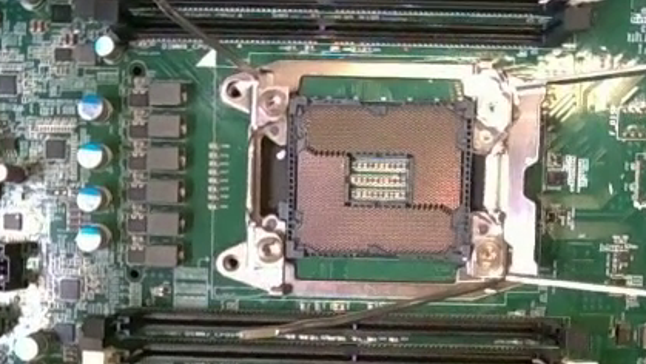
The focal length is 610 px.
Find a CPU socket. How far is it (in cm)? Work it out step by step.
Location: (353, 178)
Edges: (249, 176), (522, 183)
Apparent size = √((522 − 249)² + (183 − 176)²) = 273 px
Real size ≈ 8.5 cm
Depth = focal length × real size / apparent size = 610 × 8.5 / 273 = 19.0 cm
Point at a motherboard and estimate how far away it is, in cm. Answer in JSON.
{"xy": [508, 116], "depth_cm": 19.1}
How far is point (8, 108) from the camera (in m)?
0.20
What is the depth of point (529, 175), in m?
0.19
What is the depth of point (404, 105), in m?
0.19
